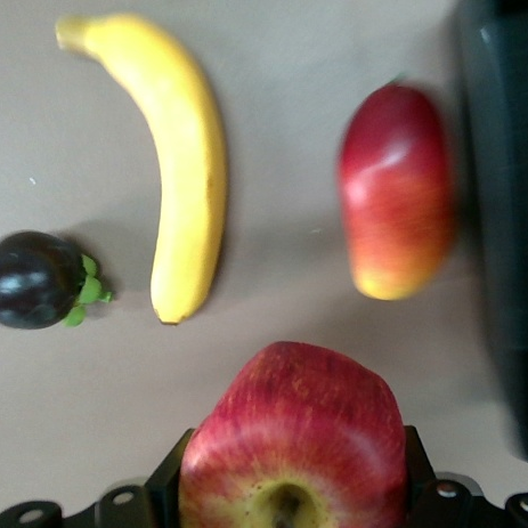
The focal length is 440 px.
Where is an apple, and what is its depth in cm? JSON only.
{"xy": [294, 462], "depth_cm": 12.1}
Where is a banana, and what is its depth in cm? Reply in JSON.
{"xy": [145, 59], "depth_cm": 23.5}
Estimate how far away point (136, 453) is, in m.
0.356
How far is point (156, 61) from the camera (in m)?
0.235
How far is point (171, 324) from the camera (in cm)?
29.3
